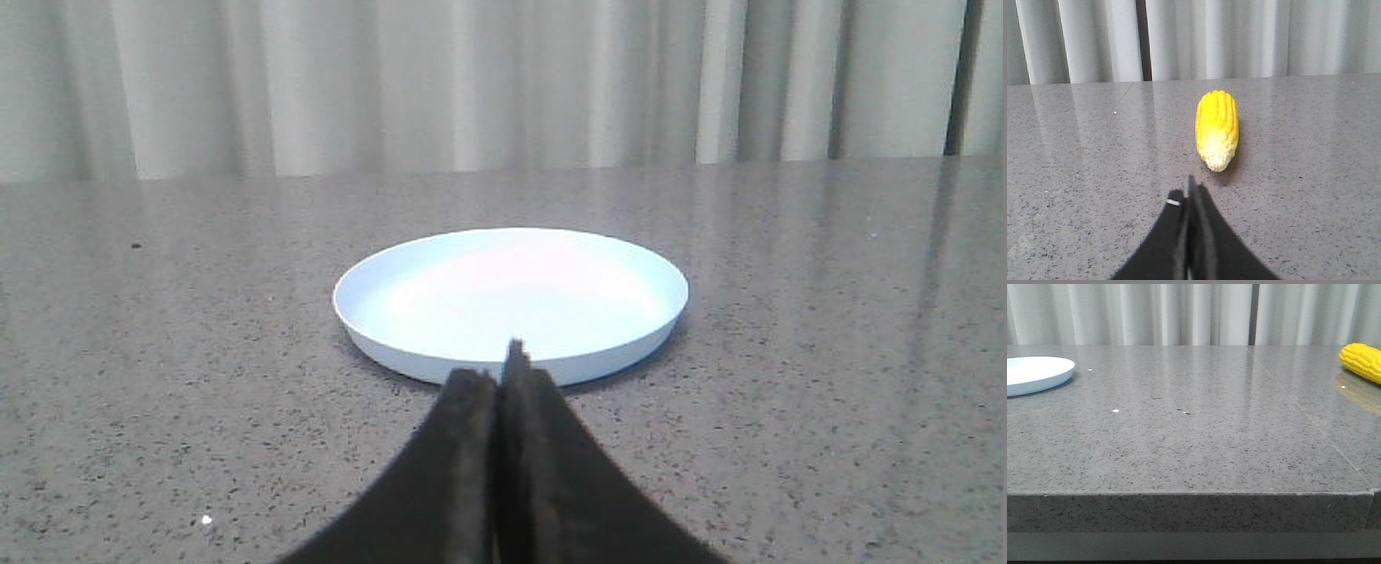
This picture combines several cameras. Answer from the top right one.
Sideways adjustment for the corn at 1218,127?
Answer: Right: 3.2 centimetres
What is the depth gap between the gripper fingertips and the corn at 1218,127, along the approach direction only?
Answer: 24.3 centimetres
